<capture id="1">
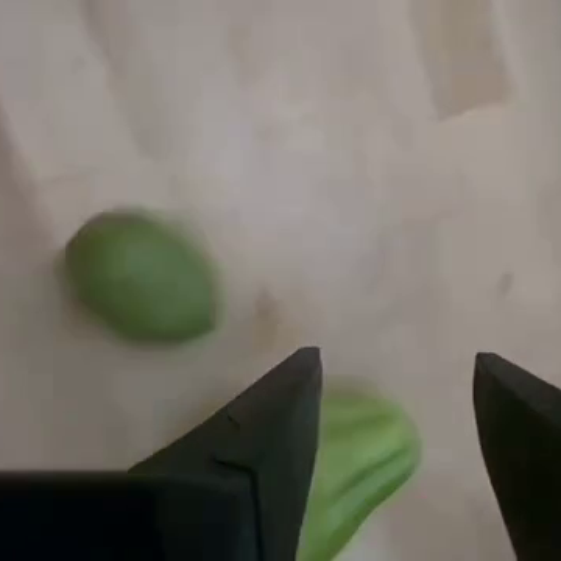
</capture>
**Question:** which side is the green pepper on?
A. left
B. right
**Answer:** B

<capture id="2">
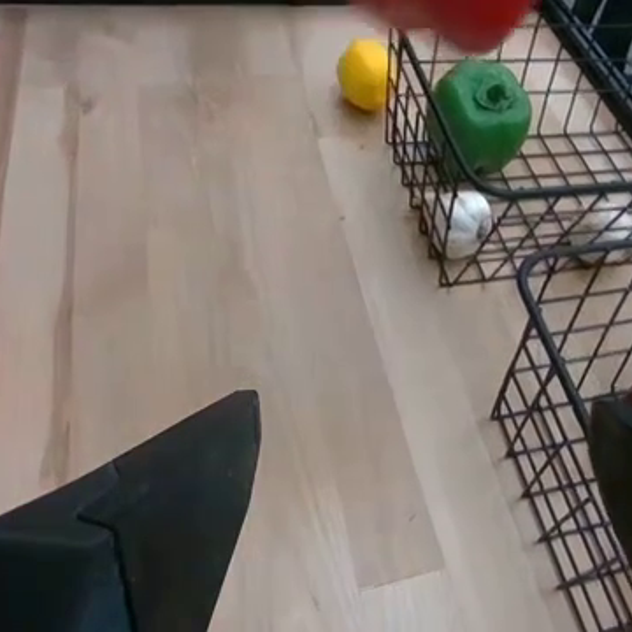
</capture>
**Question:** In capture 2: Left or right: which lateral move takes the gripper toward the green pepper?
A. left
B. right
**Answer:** B

